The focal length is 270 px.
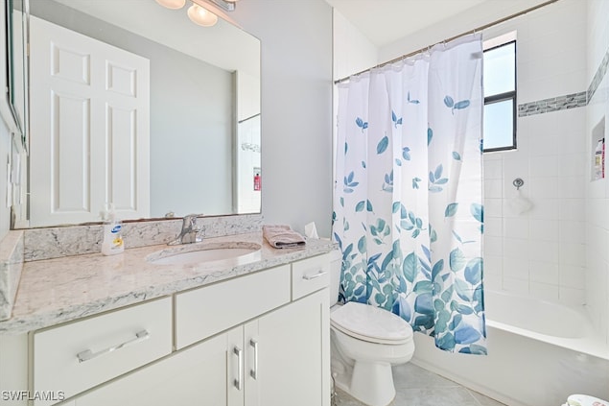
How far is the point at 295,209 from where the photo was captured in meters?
1.80

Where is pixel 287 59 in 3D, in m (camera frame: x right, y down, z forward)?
(-0.11, -0.94, 1.76)

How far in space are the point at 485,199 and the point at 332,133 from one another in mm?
1351

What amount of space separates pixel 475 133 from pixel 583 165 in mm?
988

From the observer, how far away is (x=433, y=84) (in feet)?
5.31

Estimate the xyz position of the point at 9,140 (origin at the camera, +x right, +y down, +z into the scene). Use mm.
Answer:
(-785, -166, 712)

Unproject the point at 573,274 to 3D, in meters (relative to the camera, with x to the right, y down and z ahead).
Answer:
(1.82, 0.48, 1.81)

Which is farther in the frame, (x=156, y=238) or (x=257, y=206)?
(x=257, y=206)

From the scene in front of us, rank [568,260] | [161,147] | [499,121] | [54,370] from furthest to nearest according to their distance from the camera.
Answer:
[499,121] > [568,260] > [161,147] > [54,370]

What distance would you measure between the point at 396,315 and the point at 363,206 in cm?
75

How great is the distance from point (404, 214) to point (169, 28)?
1646mm

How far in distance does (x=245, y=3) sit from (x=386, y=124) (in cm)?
112

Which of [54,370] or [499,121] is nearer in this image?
[54,370]

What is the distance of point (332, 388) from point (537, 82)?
253cm

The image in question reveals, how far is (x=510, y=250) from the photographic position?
2057 millimetres

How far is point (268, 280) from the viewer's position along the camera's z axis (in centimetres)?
90

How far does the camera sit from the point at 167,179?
1.21 metres

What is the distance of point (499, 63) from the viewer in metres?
2.17

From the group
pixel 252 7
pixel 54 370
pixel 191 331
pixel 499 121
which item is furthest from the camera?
pixel 499 121

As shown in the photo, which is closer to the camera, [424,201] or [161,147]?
[161,147]

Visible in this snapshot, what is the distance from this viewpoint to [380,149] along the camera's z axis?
184 cm

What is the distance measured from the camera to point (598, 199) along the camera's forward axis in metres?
1.45

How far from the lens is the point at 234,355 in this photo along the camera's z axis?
798 mm
